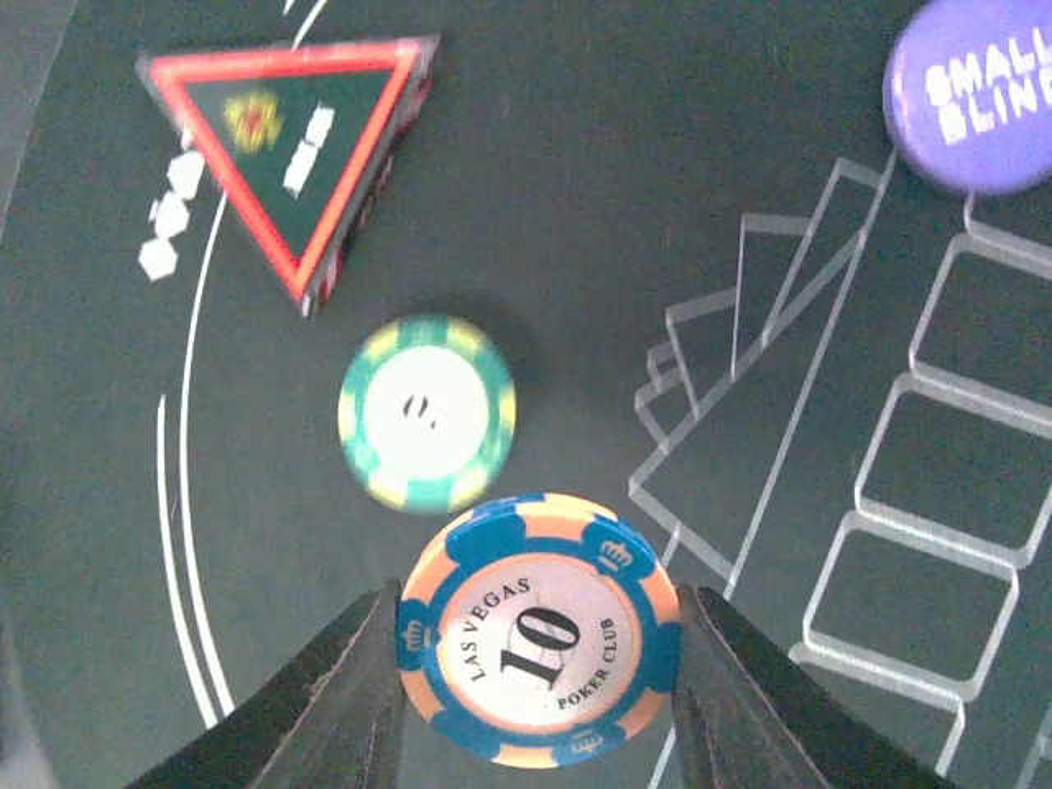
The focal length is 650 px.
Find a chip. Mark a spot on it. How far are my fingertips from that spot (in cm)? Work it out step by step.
Where the fingertips would meet: pixel (538, 620), depth ≈ 9.6 cm
Chip: pixel (538, 612), depth ≈ 8.6 cm
Ahead = object depth - fingertip depth = 8.6 - 9.6 = -1.0 cm
Right of the fingertips ≈ 0.0 cm
Down from the fingertips ≈ -0.4 cm
Total distance = √(ahead² + right² + down²) = √((-1.0)² + 0.0² + (-0.4)²) = 1.1 cm
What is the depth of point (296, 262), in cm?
14.6
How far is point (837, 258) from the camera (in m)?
0.15
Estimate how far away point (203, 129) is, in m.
0.14
